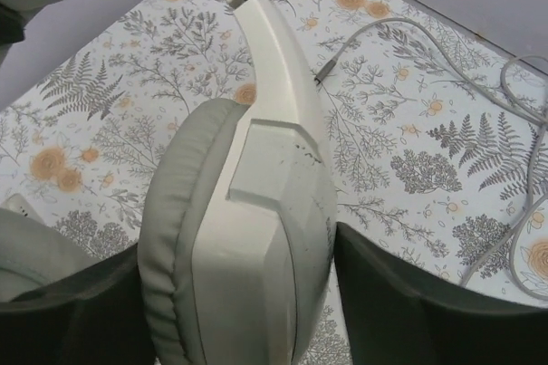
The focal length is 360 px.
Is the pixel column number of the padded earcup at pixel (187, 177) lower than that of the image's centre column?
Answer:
yes
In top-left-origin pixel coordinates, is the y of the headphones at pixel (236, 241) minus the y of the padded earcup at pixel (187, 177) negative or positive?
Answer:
positive
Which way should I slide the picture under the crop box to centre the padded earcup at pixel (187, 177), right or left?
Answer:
right
